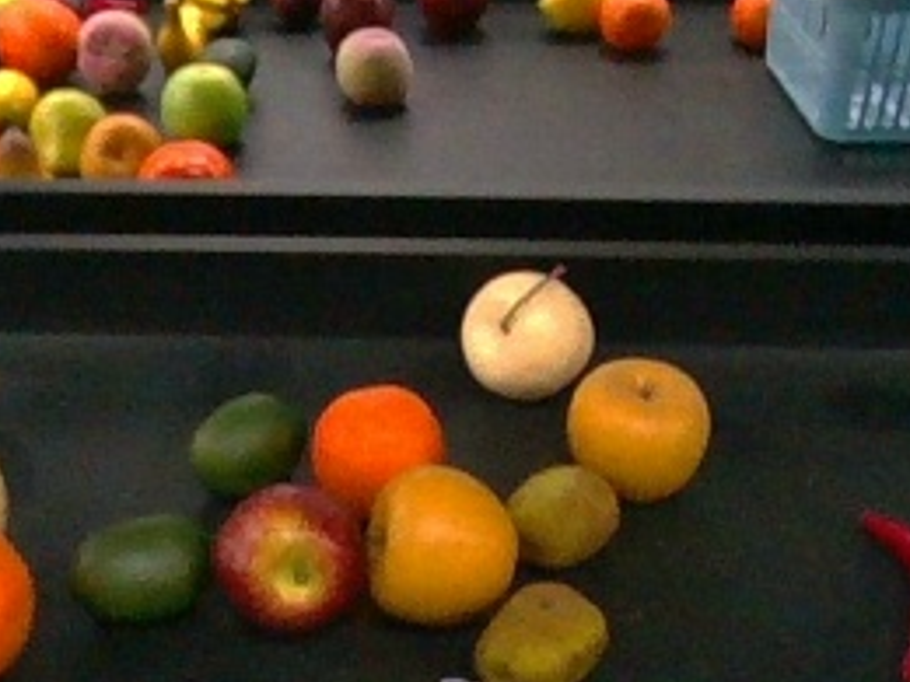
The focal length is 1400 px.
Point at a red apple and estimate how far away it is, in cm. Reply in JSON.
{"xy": [285, 547], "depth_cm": 72.7}
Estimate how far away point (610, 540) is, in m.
0.82
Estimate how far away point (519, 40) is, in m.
1.73
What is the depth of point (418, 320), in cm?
104.3
